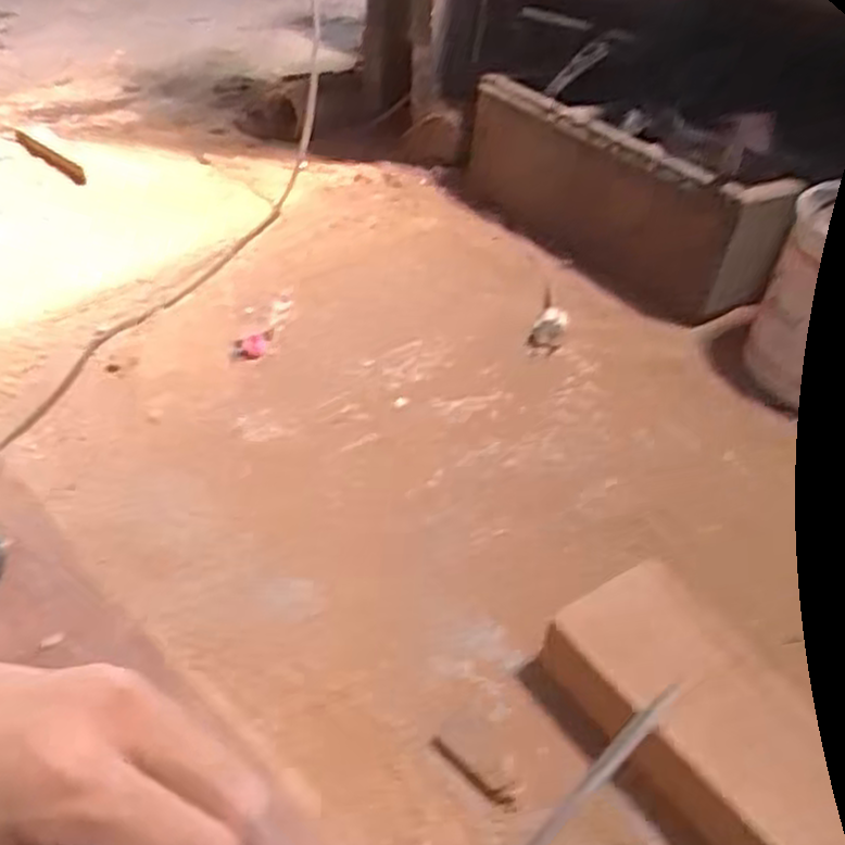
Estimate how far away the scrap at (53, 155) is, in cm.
143.4
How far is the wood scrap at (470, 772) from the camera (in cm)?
60.4
